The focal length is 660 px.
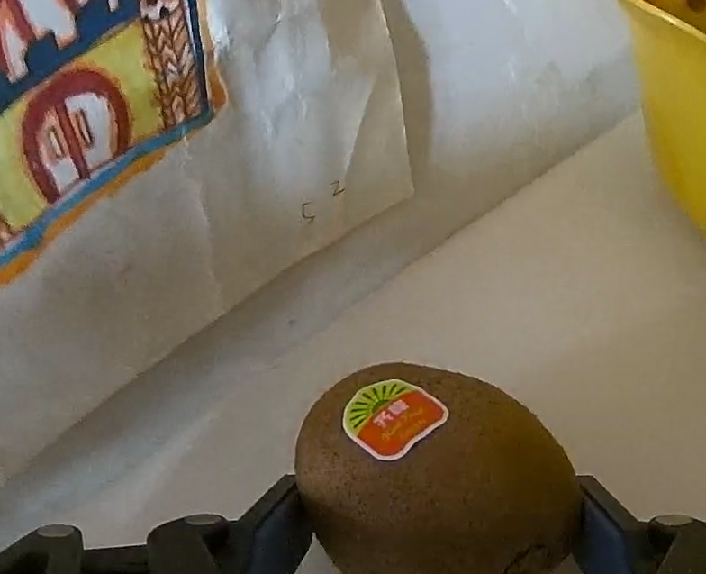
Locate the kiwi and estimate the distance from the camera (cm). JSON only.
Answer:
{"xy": [441, 493], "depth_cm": 10.6}

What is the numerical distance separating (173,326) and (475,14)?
134 millimetres

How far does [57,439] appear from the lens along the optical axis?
0.172 m

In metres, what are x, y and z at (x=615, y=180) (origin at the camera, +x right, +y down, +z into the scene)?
(0.097, -0.041, 0.235)

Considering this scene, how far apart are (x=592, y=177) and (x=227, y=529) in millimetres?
195

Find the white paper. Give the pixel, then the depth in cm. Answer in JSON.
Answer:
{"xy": [324, 203], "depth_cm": 19.6}

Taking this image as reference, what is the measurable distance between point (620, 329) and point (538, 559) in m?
0.100

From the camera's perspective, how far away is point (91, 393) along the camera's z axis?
0.554 feet

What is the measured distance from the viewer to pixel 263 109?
0.562 ft

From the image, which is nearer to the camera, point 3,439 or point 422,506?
point 422,506

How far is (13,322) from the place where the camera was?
0.149 metres

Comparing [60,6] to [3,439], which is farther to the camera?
[3,439]

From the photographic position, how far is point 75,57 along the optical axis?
13.6 cm

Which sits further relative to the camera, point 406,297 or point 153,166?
point 406,297

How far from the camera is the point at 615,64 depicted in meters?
0.244

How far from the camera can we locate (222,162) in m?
0.170

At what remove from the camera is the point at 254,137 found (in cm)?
17.3

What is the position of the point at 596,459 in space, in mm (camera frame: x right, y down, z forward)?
(62, 44, 161)

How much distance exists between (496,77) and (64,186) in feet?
0.479
